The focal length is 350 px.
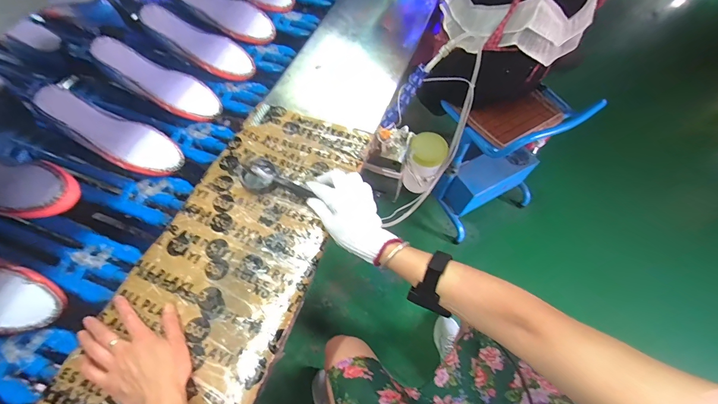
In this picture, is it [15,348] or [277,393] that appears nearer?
[15,348]

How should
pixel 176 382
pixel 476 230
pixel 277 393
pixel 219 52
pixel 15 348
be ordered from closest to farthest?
pixel 176 382, pixel 15 348, pixel 219 52, pixel 277 393, pixel 476 230

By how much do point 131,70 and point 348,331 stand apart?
3.141ft

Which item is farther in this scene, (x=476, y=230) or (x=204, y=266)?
(x=476, y=230)

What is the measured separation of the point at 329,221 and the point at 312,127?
22.7 cm

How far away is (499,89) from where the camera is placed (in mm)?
971

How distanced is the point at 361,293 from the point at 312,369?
28.9 centimetres

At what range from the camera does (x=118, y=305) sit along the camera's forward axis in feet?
1.55

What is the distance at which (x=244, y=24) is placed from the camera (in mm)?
804

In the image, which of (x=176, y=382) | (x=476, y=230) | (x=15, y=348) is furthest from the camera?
(x=476, y=230)

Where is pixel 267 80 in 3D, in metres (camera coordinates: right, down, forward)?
(-0.248, -0.331, 0.943)

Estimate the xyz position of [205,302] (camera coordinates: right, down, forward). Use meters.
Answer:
(-0.218, 0.144, 0.495)

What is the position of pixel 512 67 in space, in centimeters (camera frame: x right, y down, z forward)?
(40.2, -35.3, 90.8)

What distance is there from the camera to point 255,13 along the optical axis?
2.652 ft

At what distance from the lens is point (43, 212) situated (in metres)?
0.47

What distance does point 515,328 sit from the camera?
1.283 feet

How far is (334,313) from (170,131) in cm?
79.0

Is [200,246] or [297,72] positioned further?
[297,72]

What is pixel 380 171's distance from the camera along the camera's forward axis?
74.9 cm

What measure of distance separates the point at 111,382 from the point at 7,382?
0.17 m

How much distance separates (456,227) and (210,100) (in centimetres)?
99.0

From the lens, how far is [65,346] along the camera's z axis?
486 mm

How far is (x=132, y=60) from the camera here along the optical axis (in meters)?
0.66
